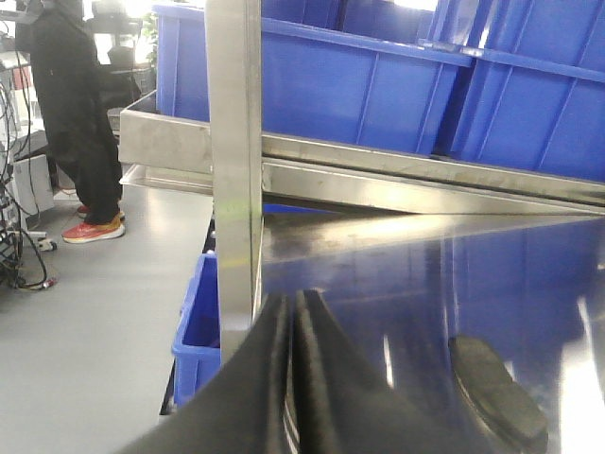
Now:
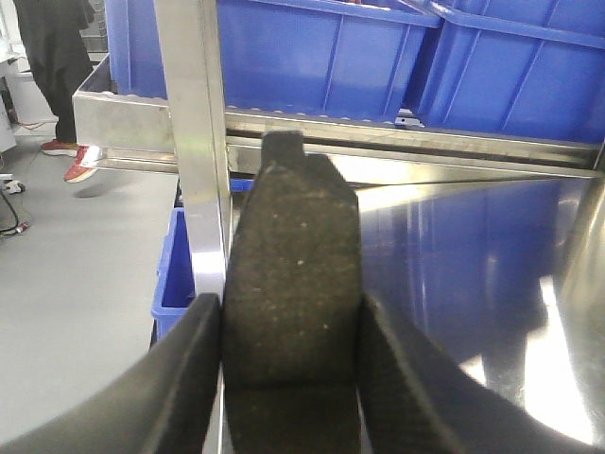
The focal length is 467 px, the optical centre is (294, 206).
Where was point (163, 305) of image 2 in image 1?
[184, 342]
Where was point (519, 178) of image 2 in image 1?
[559, 214]
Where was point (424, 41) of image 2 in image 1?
[457, 80]
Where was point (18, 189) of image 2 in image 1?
[50, 247]
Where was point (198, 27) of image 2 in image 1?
[243, 46]
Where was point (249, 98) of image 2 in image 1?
[284, 131]
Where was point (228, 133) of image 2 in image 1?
[263, 154]
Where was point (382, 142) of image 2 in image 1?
[416, 173]
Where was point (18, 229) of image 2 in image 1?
[45, 284]
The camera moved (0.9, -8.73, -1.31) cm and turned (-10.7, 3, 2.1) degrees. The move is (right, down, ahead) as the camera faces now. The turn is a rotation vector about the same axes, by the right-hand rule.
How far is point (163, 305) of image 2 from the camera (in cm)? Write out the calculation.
Match in image 1: (184, 342)
Lens distortion: small
Without the rotation = (184, 342) rotated by (10.7, -3, -2.1) degrees = (166, 257)
Shift in y = 257 - 305 = -48 px
Pixels from centre = 257 - 206 = 51 px
Depth = (focal length · move down - pixels from centre · move ahead) / shift = (467 · (-8.73) - 51 · (-1.31)) / (-48) = (-4076.91 - (-66.81)) / (-48) = -4010.1 / (-48) = 83.5 cm
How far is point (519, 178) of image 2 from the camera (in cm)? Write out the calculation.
Match in image 1: (559, 214)
Lens distortion: small
Without the rotation = (559, 214) rotated by (10.7, -3, -2.1) degrees = (530, 118)
Shift in y = 118 - 178 = -60 px
Pixels from centre = 118 - 206 = -88 px
Depth = (focal length · move down - pixels from centre · move ahead) / shift = (467 · (-8.73) - (-88) · (-1.31)) / (-60) = (-4076.91 - 115.28) / (-60) = -4192.19 / (-60) = 69.9 cm
